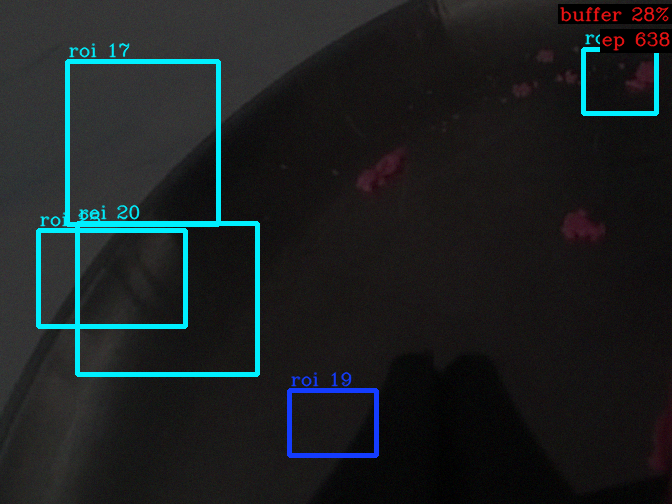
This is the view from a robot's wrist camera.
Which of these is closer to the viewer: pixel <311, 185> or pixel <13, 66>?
Pixel <311, 185>
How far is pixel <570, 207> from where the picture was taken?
18.3 cm
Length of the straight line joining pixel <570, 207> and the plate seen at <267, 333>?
6.6 cm
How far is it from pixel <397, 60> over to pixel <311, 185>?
3.7 cm
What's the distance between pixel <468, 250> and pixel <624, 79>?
5.6 cm
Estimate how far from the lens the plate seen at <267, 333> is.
18.6 cm
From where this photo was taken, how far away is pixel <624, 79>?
19.9 cm
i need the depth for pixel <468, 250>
18.5 cm
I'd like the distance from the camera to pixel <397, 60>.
21.0 cm
